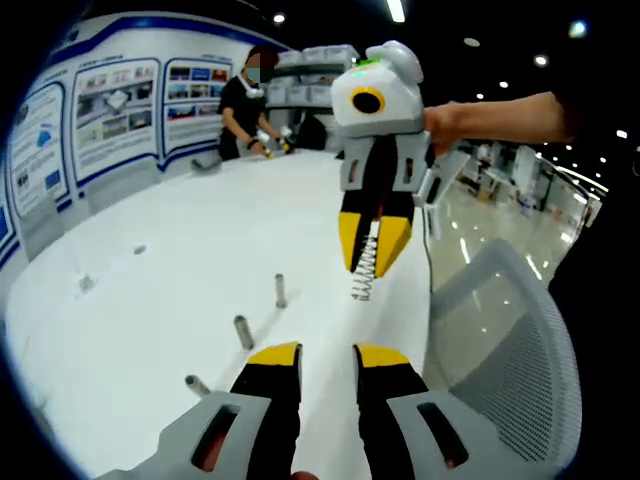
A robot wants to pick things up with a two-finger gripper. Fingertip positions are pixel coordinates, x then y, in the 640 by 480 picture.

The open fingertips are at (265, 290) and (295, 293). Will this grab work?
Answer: Yes

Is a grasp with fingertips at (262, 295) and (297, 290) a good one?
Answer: Yes

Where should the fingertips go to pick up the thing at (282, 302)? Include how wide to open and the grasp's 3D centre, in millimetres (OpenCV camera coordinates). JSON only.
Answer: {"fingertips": [[262, 298], [296, 287]], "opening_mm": 51, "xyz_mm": [-60, 67, 287]}

